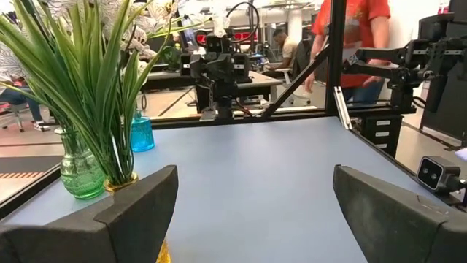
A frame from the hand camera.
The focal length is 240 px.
How big is the gap between the gripper tips and the green vase? Give it in cm.
Roughly 42.2 cm.

